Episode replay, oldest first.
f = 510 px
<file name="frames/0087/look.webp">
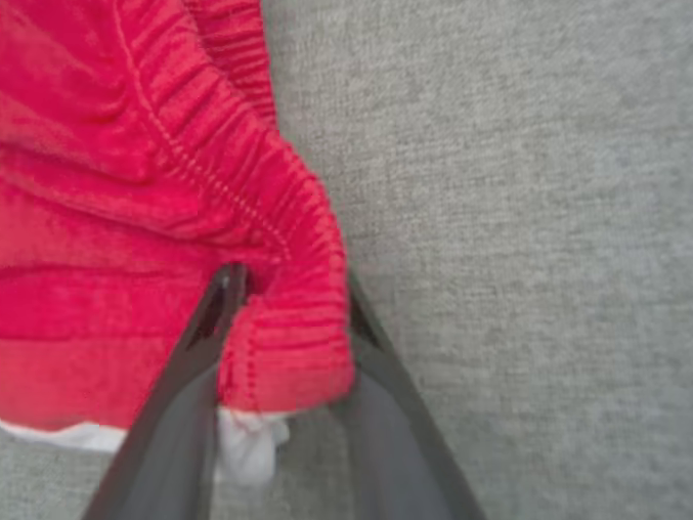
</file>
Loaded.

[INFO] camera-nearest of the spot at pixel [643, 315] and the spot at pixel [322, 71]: The spot at pixel [643, 315]
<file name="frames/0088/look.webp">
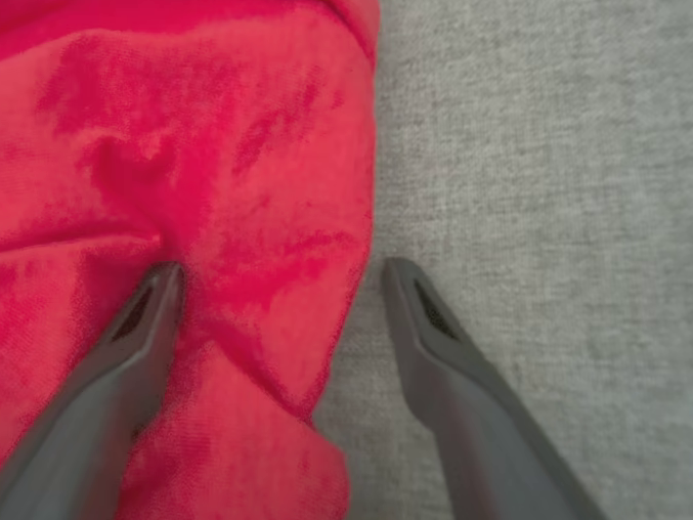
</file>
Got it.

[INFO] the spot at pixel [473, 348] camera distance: 0.086 meters
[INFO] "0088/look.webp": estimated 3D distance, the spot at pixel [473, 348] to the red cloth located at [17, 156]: 0.089 meters
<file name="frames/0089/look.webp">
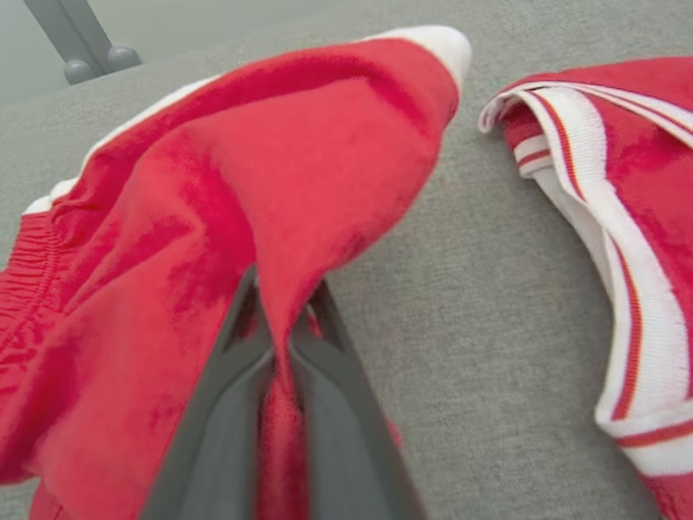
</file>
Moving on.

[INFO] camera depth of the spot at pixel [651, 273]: 0.172 meters
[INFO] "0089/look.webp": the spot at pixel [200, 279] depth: 0.102 meters
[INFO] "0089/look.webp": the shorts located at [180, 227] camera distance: 0.107 meters
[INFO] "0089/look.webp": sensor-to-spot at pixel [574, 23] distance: 0.288 meters
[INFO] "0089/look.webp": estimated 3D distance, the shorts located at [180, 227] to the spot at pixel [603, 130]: 0.163 meters
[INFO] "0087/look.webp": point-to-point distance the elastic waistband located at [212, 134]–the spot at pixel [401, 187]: 0.039 meters
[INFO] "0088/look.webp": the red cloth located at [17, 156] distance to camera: 0.087 meters
